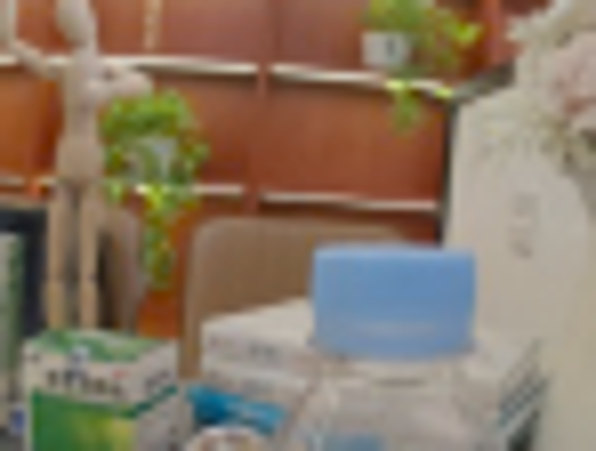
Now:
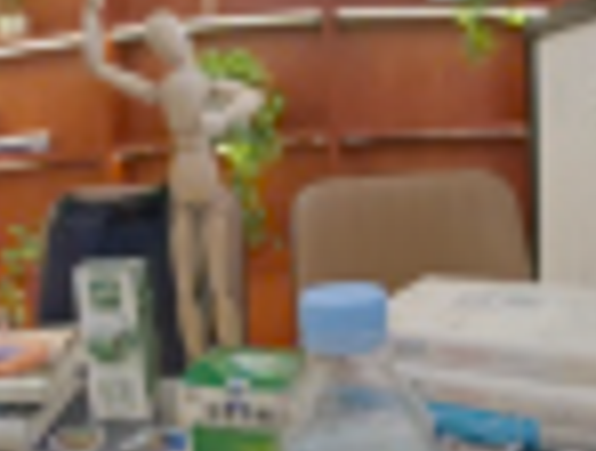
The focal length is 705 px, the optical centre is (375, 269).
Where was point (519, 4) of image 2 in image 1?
[452, 80]
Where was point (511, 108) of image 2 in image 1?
[430, 183]
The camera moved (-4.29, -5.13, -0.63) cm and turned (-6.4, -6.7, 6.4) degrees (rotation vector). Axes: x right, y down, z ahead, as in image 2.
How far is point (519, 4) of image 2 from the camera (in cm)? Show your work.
Same point in image 1: (452, 80)
Lens distortion: too large to triangulate
Depth by eye ≈ 236.0 cm
